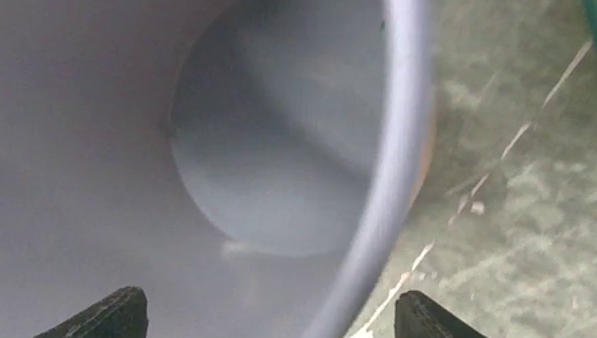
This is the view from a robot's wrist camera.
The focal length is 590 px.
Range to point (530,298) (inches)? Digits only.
15.1
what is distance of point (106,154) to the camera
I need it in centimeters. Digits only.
38.3
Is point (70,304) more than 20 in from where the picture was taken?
Nope
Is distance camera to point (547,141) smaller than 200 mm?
Nope
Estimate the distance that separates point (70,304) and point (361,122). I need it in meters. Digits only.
0.232
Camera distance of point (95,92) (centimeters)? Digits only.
37.7
